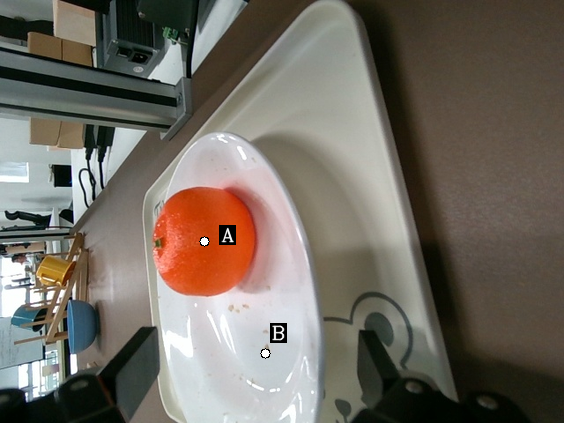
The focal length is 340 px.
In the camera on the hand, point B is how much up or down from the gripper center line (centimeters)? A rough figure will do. In the eye-in-hand camera, the up/down gap between the gripper's aim and point B is 4 centimeters down.
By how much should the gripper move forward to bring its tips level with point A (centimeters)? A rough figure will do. Point A lies ahead of the gripper tips, along the gripper axis, by 5 centimeters.
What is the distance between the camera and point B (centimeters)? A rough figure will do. The camera sees point B at a depth of 23 centimeters.
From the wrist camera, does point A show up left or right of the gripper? To grasp point A, the jaws have to slide left.
